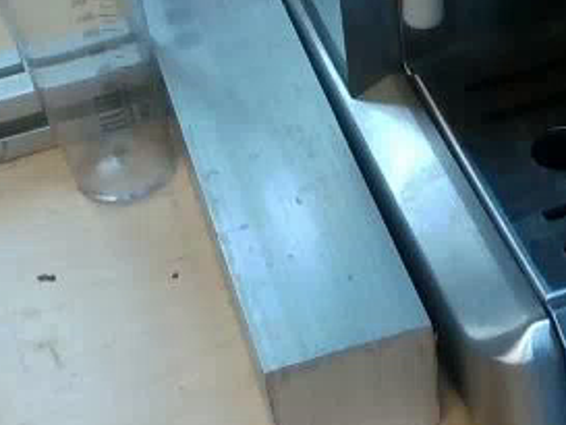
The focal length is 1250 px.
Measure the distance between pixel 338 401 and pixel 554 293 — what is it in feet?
0.23

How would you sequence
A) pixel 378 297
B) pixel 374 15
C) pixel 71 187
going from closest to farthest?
pixel 378 297
pixel 374 15
pixel 71 187

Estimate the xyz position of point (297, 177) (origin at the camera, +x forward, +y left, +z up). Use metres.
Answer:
(0.407, -0.005, 0.011)

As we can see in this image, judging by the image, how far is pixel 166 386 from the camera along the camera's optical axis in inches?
16.47

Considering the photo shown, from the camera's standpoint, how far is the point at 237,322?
0.43 meters

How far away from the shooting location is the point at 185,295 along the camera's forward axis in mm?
446

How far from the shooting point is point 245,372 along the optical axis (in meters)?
0.42

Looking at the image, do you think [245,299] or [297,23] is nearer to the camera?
[245,299]

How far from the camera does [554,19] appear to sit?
43.3 cm

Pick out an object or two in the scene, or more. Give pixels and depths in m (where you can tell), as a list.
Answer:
- long aluminium bar [283,220]: 0.394 m
- clear measuring glass [79,23]

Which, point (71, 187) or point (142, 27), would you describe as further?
point (71, 187)

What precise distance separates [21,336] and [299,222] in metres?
0.12

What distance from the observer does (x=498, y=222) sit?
0.37m

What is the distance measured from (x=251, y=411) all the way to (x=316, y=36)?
0.450 feet

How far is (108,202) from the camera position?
48.5 centimetres

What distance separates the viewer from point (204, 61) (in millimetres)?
456

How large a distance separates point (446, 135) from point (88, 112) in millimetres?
132

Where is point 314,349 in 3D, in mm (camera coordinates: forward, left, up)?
(356, -9, -39)
